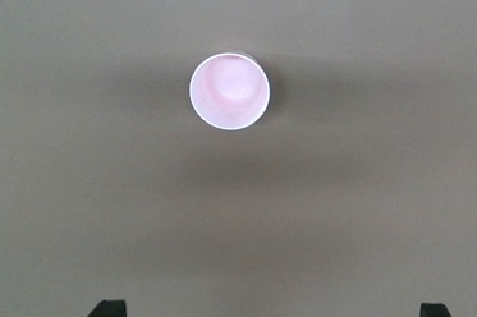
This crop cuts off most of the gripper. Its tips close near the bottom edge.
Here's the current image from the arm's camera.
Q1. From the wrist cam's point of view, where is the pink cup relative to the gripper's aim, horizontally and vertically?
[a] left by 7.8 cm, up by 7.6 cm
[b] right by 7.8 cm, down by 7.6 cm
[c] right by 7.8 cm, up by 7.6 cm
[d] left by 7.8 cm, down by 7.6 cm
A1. a

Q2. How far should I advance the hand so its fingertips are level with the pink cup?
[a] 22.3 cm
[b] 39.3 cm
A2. b

